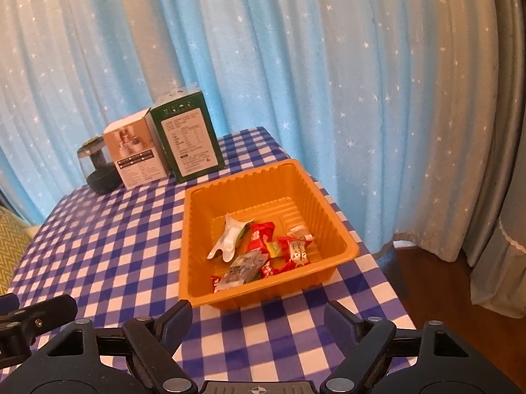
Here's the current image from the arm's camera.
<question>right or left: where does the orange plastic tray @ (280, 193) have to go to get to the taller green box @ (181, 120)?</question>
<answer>left</answer>
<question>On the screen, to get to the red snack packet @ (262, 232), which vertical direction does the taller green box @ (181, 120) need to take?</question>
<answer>down</answer>
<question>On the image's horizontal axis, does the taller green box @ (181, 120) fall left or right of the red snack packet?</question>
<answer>left</answer>
